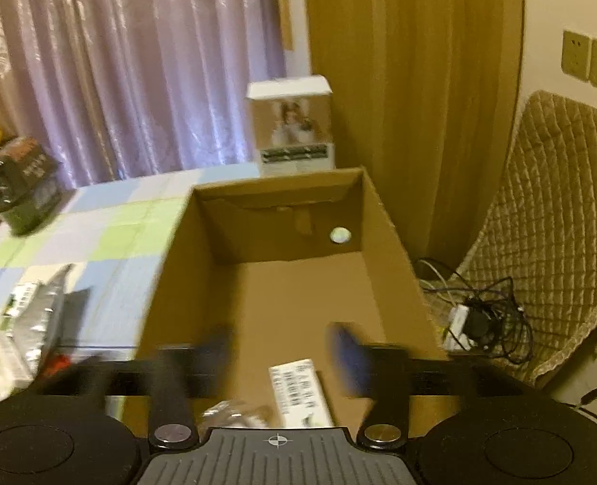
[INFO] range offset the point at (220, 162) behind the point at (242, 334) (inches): 46.9
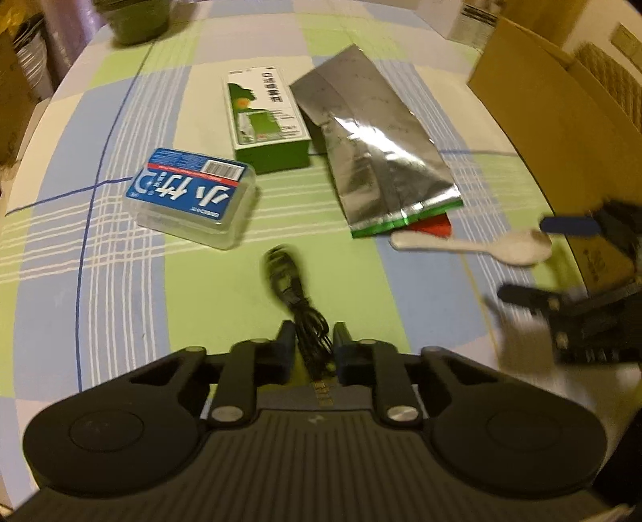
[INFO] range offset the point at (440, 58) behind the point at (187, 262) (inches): 7.1
